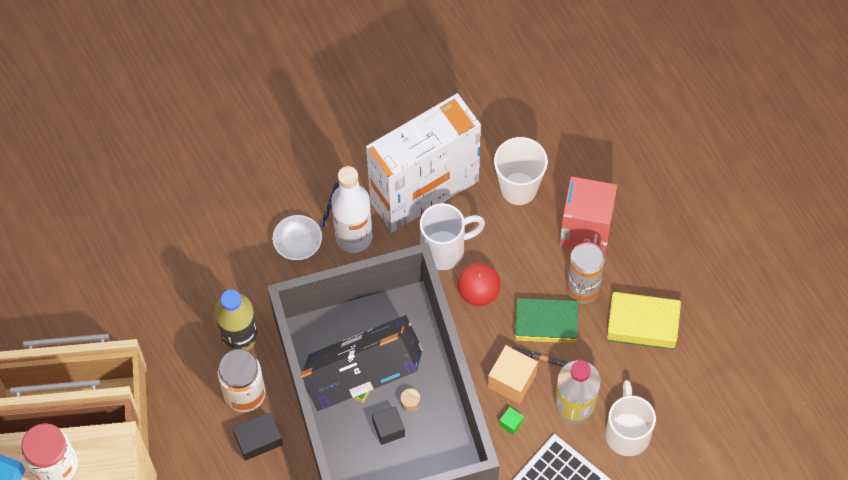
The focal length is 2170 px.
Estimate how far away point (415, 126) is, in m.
3.37
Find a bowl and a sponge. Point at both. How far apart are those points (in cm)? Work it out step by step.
Bowl: pixel (297, 237), depth ≈ 351.9 cm
Sponge: pixel (546, 320), depth ≈ 343.3 cm
Difference across the image ≈ 42.1 cm
Depth difference = 351.9 − 343.3 = 8.6 cm
Straight-line distance = √(difference across the image² + depth difference²) = √(42.1² + 8.6²) = 43.0 cm
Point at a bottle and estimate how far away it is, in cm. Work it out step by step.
Location: (351, 213)
Edges: (332, 211), (369, 208)
Size in the image = √((369 − 332)² + (211 − 208)²) = 37 px
Real size ≈ 5.8 cm
Depth = focal length × real size ÷ size in the image = 2170 × 5.8 ÷ 37 = 340.2 cm
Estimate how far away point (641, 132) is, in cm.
359.3
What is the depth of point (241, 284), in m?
3.49
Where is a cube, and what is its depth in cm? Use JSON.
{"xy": [511, 421], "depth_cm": 336.5}
